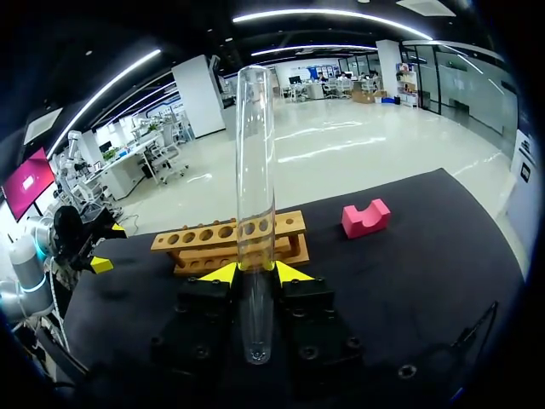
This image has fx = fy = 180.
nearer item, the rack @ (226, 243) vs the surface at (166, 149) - The rack @ (226, 243)
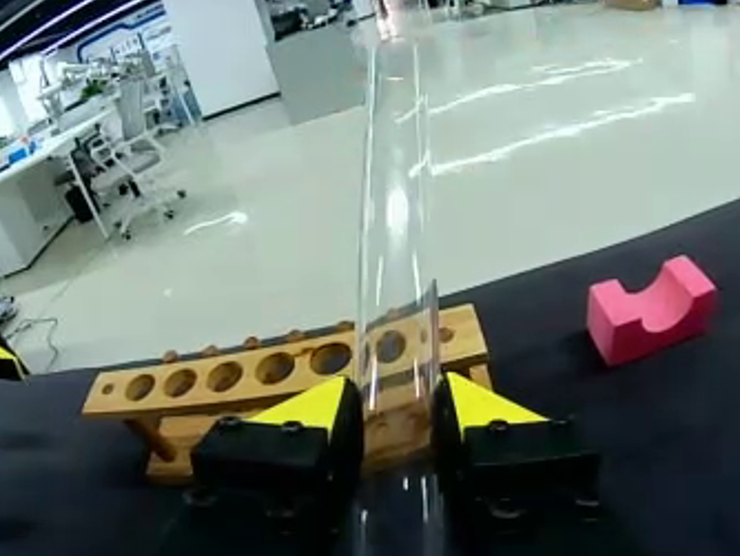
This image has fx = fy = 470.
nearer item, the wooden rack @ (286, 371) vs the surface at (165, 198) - The wooden rack @ (286, 371)
